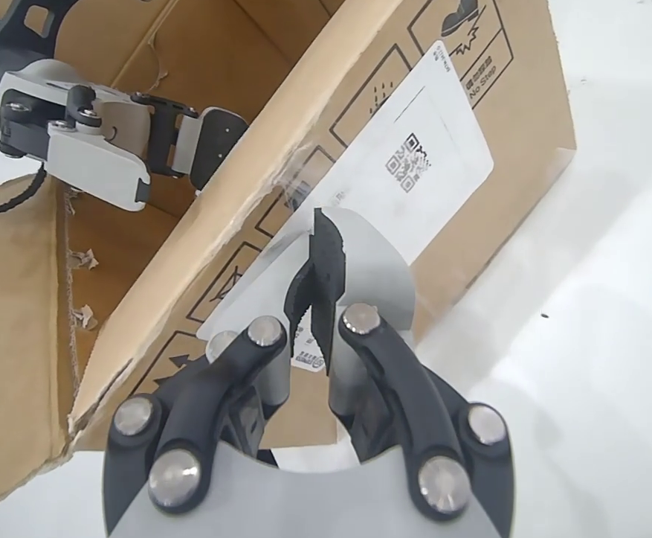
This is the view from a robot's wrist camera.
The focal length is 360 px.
| point 566,530-point 478,104 closer to camera | point 478,104 |
| point 487,277-point 620,455 closer to camera | point 620,455 |
| point 133,150-point 460,458 closer to camera | point 460,458 |
| real distance point 487,277 to point 460,458 | 169 mm |
| depth to point 543,442 | 174 mm |
